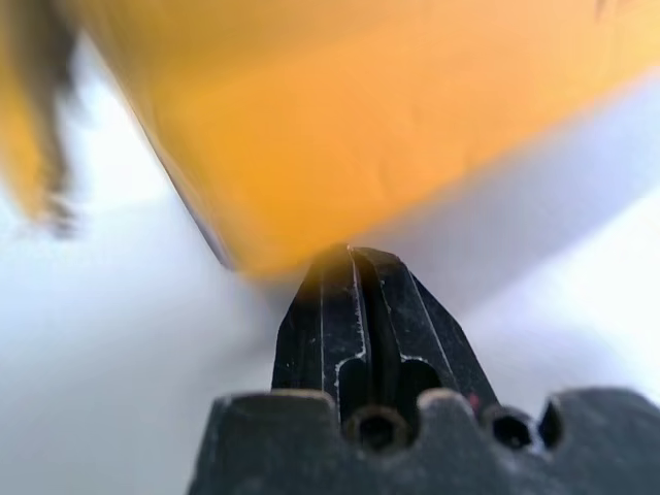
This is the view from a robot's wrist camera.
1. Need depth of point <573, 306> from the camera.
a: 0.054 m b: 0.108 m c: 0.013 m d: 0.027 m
b
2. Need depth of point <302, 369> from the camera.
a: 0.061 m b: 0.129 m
a
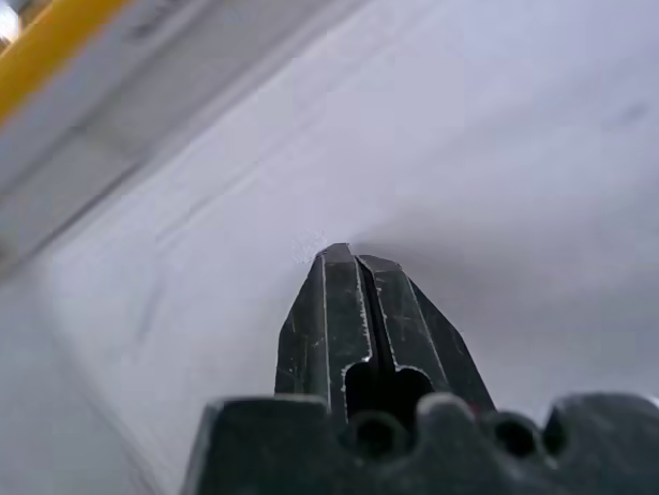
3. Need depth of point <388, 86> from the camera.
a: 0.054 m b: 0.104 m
b
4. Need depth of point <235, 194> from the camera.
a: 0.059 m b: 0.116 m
b
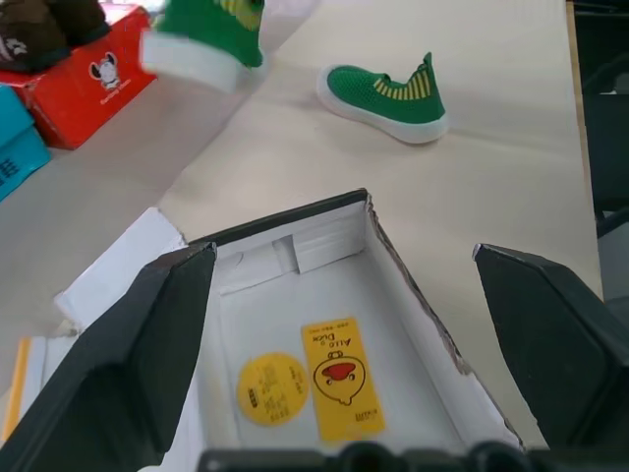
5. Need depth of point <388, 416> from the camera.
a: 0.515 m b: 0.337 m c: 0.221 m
c
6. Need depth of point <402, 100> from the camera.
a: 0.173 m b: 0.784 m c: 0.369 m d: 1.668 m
c
